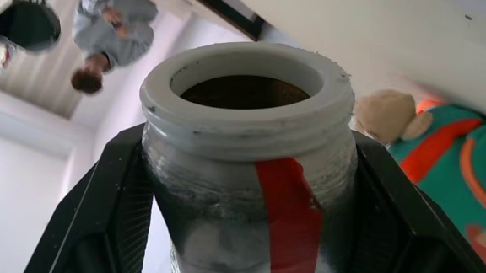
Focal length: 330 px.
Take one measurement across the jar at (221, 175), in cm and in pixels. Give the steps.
Physical size ≈ 4.2 cm
Opposite edges: (150, 175), (353, 175)
Apparent size = 353 - 150 = 203 px
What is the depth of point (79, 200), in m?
0.064
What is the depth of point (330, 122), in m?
0.061
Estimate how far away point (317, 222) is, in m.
0.063
